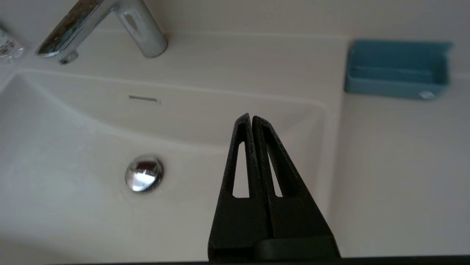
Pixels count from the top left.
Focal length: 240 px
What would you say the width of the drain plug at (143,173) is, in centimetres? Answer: 7.0
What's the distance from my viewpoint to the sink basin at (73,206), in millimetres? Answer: 426
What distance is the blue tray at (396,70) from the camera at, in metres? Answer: 0.326
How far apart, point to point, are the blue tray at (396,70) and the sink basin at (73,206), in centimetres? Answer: 57.2
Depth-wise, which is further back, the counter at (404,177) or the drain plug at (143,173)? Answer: drain plug
